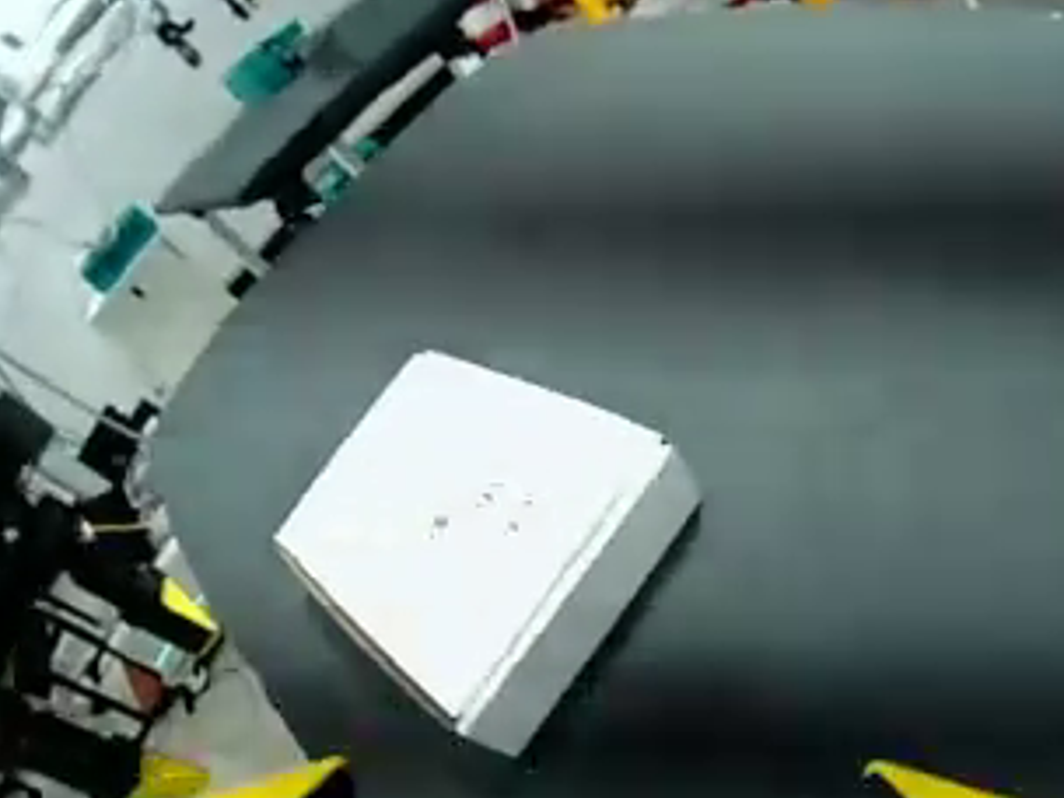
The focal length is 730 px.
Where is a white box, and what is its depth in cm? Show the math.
Position in the image: (488, 523)
Edges: (385, 662), (576, 399)
Apparent span = sqrt((576 - 385)^2 + (662 - 399)^2) = 325 px
Real span ≈ 14.7 cm
Distance from the camera = focal length * real span / apparent span = 730 * 14.7 / 325 = 33.0 cm
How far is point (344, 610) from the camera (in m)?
0.345
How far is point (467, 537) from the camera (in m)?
0.324
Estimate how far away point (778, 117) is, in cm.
45.9
